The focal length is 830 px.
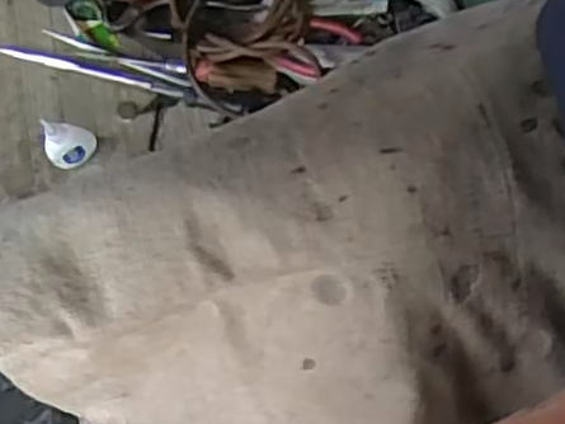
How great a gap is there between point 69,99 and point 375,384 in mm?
516

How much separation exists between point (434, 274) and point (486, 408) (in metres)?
0.062

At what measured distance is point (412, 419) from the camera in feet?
0.944

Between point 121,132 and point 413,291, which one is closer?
point 413,291

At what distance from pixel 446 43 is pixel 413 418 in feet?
0.495

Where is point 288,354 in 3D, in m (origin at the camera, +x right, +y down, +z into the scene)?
(0.002, 0.050, 0.293)

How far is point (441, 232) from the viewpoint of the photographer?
281 millimetres

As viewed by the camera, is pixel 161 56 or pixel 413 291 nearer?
pixel 413 291

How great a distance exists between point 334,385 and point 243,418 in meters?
0.048

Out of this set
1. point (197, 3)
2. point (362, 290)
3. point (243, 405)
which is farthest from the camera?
point (197, 3)

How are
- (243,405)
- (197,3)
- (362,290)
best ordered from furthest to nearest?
(197,3) → (243,405) → (362,290)

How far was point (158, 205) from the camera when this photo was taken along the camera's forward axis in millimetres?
280

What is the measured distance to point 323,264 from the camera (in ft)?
0.909

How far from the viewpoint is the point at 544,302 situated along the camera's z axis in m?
0.293

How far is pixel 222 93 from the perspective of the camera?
71.1 centimetres

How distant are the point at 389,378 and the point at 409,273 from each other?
0.124ft

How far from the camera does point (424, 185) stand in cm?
28.2

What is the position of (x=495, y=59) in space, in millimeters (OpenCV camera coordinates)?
(78, -56, 310)

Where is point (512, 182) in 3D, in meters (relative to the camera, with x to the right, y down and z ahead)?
(0.077, -0.010, 0.286)

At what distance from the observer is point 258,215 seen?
27.7 centimetres

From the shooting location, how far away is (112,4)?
70.7cm

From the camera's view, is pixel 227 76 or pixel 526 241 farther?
pixel 227 76

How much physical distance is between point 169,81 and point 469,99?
0.449 meters
